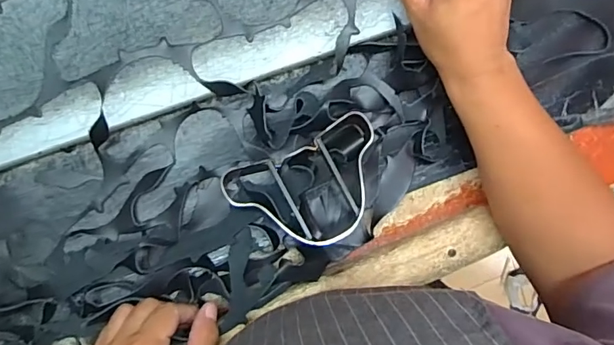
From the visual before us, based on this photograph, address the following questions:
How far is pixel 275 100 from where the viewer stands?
44.5 cm

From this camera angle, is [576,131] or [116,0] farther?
[576,131]

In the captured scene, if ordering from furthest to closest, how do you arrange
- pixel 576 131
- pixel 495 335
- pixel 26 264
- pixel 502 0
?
pixel 576 131, pixel 26 264, pixel 502 0, pixel 495 335

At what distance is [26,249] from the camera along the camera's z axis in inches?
16.50

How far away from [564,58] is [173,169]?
39.6 cm

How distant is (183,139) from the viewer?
440mm

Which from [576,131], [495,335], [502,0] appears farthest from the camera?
[576,131]

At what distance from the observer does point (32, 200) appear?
0.421 metres

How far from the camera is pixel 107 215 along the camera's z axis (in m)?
0.430

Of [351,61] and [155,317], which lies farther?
[351,61]

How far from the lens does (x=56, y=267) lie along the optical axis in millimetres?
422

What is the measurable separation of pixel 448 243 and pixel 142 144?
290mm

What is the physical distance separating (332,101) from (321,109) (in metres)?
0.013

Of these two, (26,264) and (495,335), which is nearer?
(495,335)

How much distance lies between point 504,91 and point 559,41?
0.145 metres

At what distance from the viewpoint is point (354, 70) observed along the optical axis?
455 millimetres

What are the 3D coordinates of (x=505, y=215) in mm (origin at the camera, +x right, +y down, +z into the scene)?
(172, 37, 411)

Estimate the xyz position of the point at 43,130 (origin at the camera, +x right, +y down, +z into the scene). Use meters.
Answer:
(-0.214, -0.034, 0.387)

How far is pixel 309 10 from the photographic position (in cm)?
41.2

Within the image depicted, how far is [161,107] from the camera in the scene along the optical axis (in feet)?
1.314

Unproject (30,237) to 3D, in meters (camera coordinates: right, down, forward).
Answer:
(-0.244, 0.057, 0.420)

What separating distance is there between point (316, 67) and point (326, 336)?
0.255 metres

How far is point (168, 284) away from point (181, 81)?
0.175m
